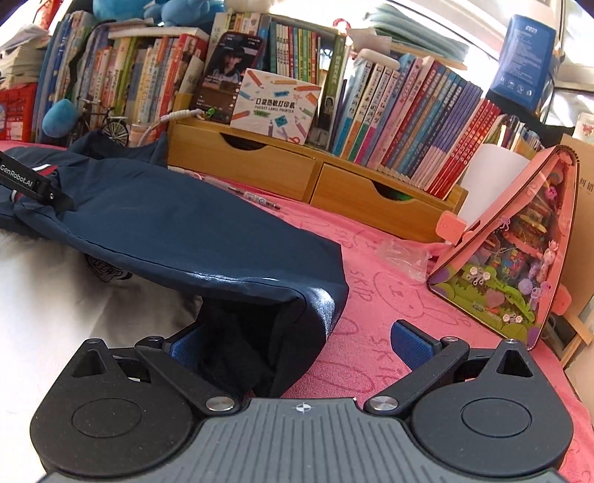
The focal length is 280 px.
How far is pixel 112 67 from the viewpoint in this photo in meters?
0.334

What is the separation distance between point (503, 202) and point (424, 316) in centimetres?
16.7

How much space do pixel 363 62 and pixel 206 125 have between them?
26.0 centimetres

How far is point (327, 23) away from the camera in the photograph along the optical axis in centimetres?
37.2

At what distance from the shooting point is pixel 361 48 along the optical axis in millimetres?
348

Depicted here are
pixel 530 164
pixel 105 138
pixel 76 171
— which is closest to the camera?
pixel 76 171

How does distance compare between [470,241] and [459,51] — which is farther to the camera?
[459,51]

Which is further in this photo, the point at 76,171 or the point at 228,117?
the point at 228,117

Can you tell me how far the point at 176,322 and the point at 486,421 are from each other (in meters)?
0.168

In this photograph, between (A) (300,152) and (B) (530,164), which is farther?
(A) (300,152)

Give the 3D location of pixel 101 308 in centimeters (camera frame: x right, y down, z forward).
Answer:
(-12.8, 3.3, 14.1)

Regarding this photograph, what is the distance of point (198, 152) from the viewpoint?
15.18 inches

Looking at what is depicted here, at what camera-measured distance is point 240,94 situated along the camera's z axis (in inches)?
13.66

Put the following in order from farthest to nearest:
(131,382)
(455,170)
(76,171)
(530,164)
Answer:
(455,170) → (530,164) → (76,171) → (131,382)

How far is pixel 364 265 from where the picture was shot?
0.322 meters

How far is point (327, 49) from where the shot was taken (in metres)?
0.371

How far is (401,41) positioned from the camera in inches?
13.91

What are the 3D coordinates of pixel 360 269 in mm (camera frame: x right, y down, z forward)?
(64, 15, 309)

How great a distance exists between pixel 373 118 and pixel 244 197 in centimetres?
22.7

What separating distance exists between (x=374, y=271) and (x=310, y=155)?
196 millimetres

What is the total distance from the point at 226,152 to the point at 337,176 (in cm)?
16.9

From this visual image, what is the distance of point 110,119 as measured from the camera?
36.6cm

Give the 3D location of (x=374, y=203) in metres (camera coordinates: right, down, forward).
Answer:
(0.108, -0.081, 0.413)
